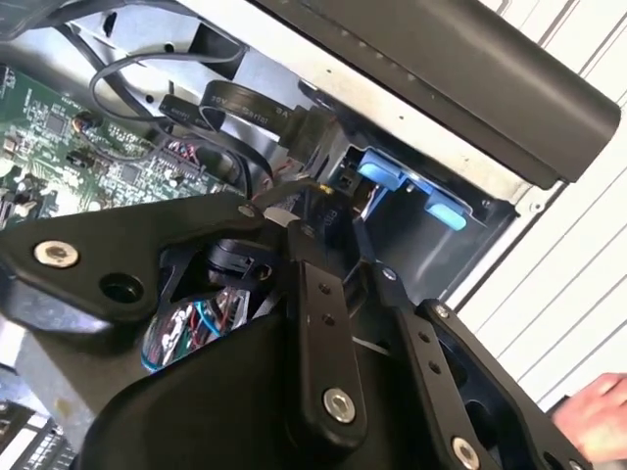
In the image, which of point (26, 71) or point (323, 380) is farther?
point (26, 71)

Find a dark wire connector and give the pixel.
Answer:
(315, 211)

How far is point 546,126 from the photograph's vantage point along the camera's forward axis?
0.425ft

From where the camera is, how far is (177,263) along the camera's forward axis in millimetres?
92

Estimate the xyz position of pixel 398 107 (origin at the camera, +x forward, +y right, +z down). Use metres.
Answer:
(0.127, 0.028, -0.042)

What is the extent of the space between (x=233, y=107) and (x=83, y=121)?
0.718ft

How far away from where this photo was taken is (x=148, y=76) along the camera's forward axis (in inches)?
10.68

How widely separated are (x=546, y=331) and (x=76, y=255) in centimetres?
40.3

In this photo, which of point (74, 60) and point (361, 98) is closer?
point (361, 98)

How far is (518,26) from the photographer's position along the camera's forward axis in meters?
0.259

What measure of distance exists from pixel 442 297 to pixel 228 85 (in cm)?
11.9

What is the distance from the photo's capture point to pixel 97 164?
28.4 centimetres

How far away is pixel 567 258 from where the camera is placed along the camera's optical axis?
32.9 centimetres

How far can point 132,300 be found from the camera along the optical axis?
2.75 inches

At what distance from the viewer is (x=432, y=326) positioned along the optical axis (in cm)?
11.1

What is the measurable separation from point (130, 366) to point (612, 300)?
0.416m

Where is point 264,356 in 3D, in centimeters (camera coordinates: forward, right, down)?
(7.8, -1.0, 2.5)

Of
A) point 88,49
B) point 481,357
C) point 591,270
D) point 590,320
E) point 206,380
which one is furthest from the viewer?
point 590,320
